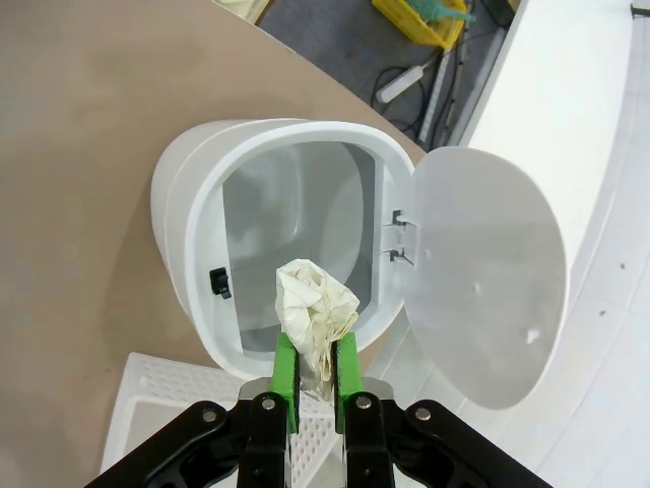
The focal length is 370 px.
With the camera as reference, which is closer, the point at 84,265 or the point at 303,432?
the point at 84,265

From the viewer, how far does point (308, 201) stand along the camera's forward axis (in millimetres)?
292

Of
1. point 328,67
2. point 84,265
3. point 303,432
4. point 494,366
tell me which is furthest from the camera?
point 328,67

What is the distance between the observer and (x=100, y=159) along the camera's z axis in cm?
21.7

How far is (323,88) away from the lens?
0.293 metres

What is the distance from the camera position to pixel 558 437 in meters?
0.946

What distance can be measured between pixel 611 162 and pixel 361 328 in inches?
52.82

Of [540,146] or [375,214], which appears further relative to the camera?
[540,146]

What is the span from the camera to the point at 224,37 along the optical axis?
235mm

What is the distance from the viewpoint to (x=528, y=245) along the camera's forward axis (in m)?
0.115

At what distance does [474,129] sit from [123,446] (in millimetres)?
500

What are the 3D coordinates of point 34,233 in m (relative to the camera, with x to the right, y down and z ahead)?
(-0.207, -0.014, 0.204)

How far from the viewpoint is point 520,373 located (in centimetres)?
12.2

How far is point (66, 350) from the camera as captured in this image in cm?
23.9

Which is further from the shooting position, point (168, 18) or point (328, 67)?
point (328, 67)

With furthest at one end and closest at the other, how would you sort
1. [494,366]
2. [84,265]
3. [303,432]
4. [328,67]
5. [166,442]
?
[328,67], [303,432], [84,265], [494,366], [166,442]

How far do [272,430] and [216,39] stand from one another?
0.258 metres

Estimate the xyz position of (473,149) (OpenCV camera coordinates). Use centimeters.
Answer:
(5.9, -4.1, 13.6)

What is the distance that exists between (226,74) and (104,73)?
9.2 centimetres

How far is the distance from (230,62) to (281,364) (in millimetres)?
226

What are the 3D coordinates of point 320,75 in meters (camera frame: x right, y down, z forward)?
(-0.004, -0.149, 0.287)

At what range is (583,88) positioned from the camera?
579mm

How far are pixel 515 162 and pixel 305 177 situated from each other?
382mm
